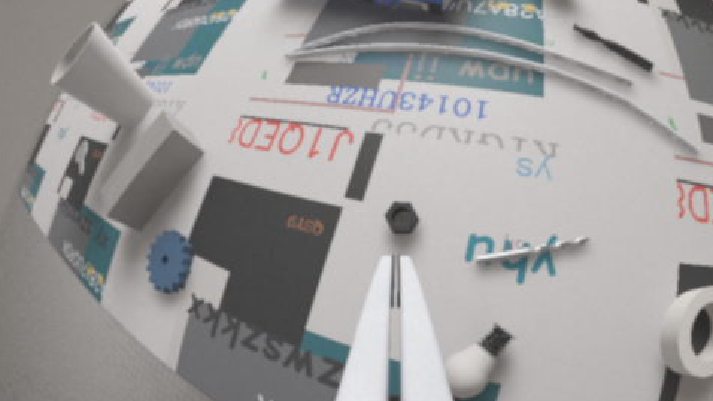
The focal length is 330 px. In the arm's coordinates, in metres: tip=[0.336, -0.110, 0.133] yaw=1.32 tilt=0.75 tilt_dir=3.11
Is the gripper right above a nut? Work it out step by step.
Nut: at (396, 212)
Where the gripper would land, going straight down: (413, 274)
Gap right in the picture ≈ -0.009 m
Gap up in the picture ≈ 0.034 m
Picture right, in the arm's axes = (cos(yaw), sin(yaw)) = (cos(1.32), sin(1.32)) = (0.248, 0.969)
Picture up, in the arm's axes = (-sin(yaw), cos(yaw)) = (-0.969, 0.248)
Move = gap right × picture right + gap up × picture up = -0.009 × (0.248, 0.969) + 0.034 × (-0.969, 0.248) = (-0.035, 0.000) m
Goal = tip + move = (0.336, -0.110) + (-0.035, 0.000) = (0.301, -0.110) m
Distance to move = √((-0.035)² + 0.000²) = 0.035 m
Lined up (within 0.02 m)? 0.035 ≥ 0.02, so no
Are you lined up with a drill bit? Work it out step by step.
Drill bit: at (528, 251)
Where the gripper would land, going straight down: (413, 274)
Gap right in the picture ≈ 0.061 m
Gap up in the picture ≈ 0.007 m
Picture right, in the arm's axes = (cos(yaw), sin(yaw)) = (cos(1.32), sin(1.32)) = (0.248, 0.969)
Picture up, in the arm's axes = (-sin(yaw), cos(yaw)) = (-0.969, 0.248)
Move = gap right × picture right + gap up × picture up = 0.061 × (0.248, 0.969) + 0.007 × (-0.969, 0.248) = (0.008, 0.061) m
Goal = tip + move = (0.336, -0.110) + (0.008, 0.061) = (0.344, -0.049) m
Distance to move = √(0.008² + 0.061²) = 0.062 m
Lined up (within 0.02 m)? 0.062 ≥ 0.02, so no
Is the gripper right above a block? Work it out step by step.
Block: at (151, 172)
Where the gripper would land, going straight down: (413, 274)
Gap right in the picture ≈ -0.192 m
Gap up in the picture ≈ 0.059 m
Picture right, in the arm's axes = (cos(yaw), sin(yaw)) = (cos(1.32), sin(1.32)) = (0.248, 0.969)
Picture up, in the arm's axes = (-sin(yaw), cos(yaw)) = (-0.969, 0.248)
Move = gap right × picture right + gap up × picture up = -0.192 × (0.248, 0.969) + 0.059 × (-0.969, 0.248) = (-0.105, -0.171) m
Goal = tip + move = (0.336, -0.110) + (-0.105, -0.171) = (0.231, -0.281) m
Distance to move = √((-0.105)² + (-0.171)²) = 0.201 m
Lined up (within 0.02 m)? 0.201 ≥ 0.02, so no
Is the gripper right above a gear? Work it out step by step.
Gear: at (169, 261)
Where the gripper would land, going straight down: (413, 274)
Gap right in the picture ≈ -0.173 m
Gap up in the picture ≈ -0.003 m
Picture right, in the arm's axes = (cos(yaw), sin(yaw)) = (cos(1.32), sin(1.32)) = (0.248, 0.969)
Picture up, in the arm's axes = (-sin(yaw), cos(yaw)) = (-0.969, 0.248)
Move = gap right × picture right + gap up × picture up = -0.173 × (0.248, 0.969) + (-0.003) × (-0.969, 0.248) = (-0.040, -0.168) m
Goal = tip + move = (0.336, -0.110) + (-0.040, -0.168) = (0.296, -0.278) m
Distance to move = √((-0.040)² + (-0.168)²) = 0.173 m
Lined up (within 0.02 m)? 0.173 ≥ 0.02, so no
